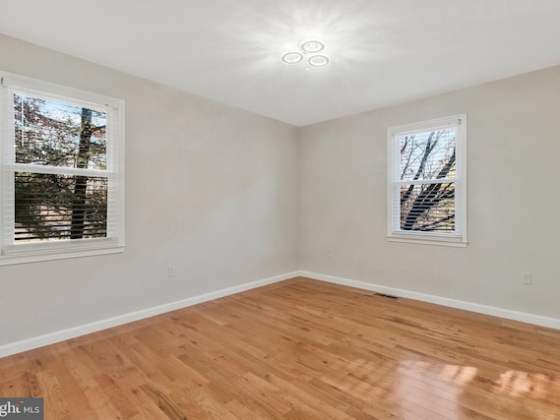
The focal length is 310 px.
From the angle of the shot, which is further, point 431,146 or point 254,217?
point 254,217

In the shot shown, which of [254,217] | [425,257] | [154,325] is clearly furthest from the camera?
[254,217]

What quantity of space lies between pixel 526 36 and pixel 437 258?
2352 millimetres

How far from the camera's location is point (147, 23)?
234cm

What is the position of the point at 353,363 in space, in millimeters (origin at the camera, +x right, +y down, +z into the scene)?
(564, 1169, 2355)

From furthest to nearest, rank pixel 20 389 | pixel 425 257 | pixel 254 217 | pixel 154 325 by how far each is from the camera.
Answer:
pixel 254 217 > pixel 425 257 > pixel 154 325 > pixel 20 389

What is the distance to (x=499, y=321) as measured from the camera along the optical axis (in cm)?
313

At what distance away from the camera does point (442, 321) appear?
316cm

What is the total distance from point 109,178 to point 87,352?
1.58 meters

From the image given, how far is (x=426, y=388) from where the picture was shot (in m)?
2.02

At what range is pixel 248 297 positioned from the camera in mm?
4079

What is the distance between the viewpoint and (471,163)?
11.2 feet

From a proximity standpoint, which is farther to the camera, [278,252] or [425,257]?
[278,252]

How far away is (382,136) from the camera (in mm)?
4205

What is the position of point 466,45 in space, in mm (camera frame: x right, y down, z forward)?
(1567, -1383, 2571)

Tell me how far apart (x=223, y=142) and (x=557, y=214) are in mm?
3752

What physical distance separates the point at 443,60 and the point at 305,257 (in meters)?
3.41

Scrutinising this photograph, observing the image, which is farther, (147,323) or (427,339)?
(147,323)

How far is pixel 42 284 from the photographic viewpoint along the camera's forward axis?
2743 millimetres

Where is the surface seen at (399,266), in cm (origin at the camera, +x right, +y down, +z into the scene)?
(157, 74, 405)

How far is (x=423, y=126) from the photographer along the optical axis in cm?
381

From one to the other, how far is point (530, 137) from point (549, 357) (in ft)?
6.70

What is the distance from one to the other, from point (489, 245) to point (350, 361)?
211cm
